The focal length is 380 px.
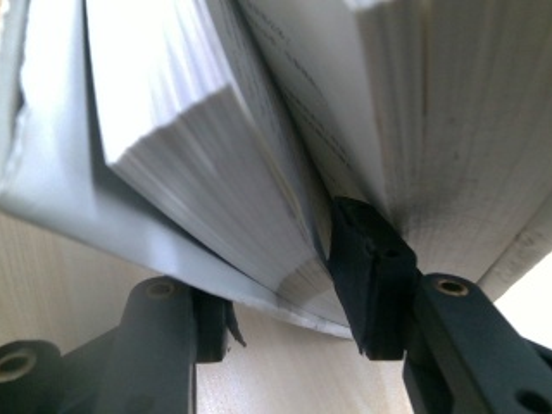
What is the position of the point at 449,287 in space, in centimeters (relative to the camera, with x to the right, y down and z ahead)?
(3.4, 1.6, 7.5)

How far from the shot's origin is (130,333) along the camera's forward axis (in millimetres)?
60

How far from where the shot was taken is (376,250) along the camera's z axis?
0.247 feet

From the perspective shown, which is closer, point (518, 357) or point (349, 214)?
point (518, 357)

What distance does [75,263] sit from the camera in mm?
168

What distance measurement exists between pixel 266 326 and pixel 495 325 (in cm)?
14.3

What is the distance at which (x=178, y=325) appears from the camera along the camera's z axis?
62mm

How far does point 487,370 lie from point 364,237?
1.27 inches

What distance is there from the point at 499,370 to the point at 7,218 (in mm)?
191

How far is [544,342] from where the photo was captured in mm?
273

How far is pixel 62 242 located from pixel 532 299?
1.042ft

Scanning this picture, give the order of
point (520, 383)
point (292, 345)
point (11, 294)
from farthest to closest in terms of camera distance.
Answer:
point (292, 345)
point (11, 294)
point (520, 383)

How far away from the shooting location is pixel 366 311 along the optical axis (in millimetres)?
80

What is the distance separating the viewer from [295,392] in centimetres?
18.5

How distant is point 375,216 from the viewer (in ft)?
0.28

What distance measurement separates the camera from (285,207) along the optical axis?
2.95 inches

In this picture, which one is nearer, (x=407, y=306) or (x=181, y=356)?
(x=181, y=356)

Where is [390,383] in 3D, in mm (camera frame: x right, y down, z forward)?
(62, 97, 209)

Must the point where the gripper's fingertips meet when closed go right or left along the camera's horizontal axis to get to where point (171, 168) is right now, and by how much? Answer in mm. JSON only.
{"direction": "left", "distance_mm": 18}

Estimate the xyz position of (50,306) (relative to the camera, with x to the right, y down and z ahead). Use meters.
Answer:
(-0.098, 0.043, 0.156)

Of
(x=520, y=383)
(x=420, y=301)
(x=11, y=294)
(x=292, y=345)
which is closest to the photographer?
(x=520, y=383)

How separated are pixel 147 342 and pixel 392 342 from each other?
5.1 cm

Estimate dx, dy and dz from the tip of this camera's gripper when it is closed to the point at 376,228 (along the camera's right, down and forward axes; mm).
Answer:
(20, -2, -30)

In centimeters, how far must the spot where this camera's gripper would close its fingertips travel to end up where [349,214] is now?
2.9

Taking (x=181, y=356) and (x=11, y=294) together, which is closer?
(x=181, y=356)

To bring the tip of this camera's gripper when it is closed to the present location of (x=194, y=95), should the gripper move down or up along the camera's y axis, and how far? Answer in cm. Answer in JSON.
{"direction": "up", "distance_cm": 2.2}

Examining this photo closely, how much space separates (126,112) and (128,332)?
0.04 m
